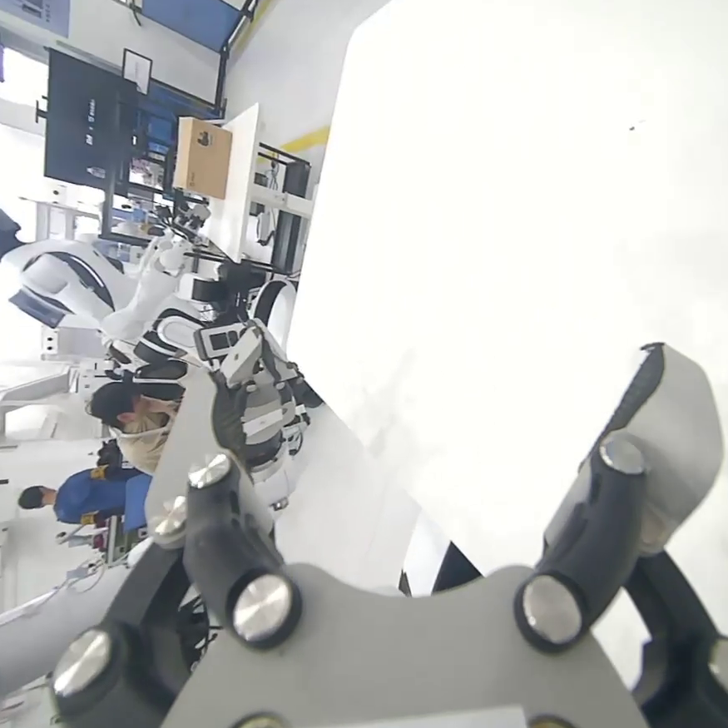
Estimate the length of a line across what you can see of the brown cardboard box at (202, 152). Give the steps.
True size ≈ 26.9 cm
Endpoints: (197, 193), (206, 122)
Size in the image = √((206 − 197)² + (193 − 122)²) = 72 px
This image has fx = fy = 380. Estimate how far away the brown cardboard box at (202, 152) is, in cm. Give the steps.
Distance from the camera = focal length × true size ÷ size in the image = 380 × 26.9 ÷ 72 = 142.0 cm
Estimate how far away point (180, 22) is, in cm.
336.5
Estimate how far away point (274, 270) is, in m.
2.519
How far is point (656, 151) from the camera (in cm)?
24.1
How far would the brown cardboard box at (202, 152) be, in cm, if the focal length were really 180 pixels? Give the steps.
Distance from the camera = focal length × true size ÷ size in the image = 180 × 26.9 ÷ 72 = 67.2 cm
